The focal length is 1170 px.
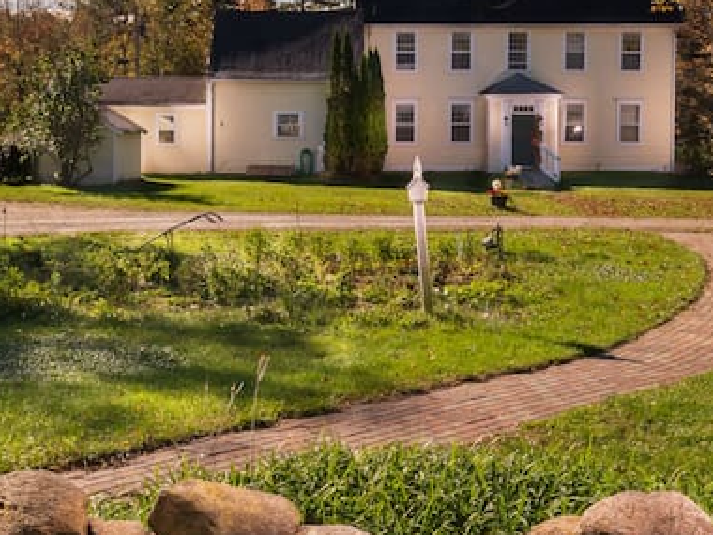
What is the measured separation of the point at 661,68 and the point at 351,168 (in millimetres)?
10743

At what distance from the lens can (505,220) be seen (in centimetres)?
2241

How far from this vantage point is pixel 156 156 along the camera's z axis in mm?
38424

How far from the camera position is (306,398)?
8.69 m

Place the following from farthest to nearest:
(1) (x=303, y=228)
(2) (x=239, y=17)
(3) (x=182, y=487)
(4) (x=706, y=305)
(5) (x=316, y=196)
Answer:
(2) (x=239, y=17) > (5) (x=316, y=196) > (1) (x=303, y=228) > (4) (x=706, y=305) > (3) (x=182, y=487)

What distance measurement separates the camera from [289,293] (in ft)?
43.7

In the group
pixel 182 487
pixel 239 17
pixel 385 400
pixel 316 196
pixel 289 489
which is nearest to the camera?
pixel 182 487

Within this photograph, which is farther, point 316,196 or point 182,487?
point 316,196

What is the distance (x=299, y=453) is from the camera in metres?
6.52

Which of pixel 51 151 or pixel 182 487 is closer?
pixel 182 487

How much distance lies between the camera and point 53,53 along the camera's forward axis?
32.2 meters

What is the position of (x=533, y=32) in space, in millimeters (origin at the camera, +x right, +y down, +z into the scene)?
(5643, -7470, 36668)

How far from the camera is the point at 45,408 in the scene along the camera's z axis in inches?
319

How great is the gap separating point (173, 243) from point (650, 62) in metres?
23.5

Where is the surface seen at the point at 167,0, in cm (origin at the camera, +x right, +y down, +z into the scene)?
(-778, -1103, 4845)

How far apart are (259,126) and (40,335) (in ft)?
90.1

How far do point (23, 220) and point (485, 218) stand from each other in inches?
341

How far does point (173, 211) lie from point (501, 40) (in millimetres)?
16498

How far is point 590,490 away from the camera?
19.6ft

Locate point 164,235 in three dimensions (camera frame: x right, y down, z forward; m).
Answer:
(-2.88, -0.48, 17.71)

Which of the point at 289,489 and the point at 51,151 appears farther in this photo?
the point at 51,151

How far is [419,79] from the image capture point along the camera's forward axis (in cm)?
3684

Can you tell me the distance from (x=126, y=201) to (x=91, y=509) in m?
21.0
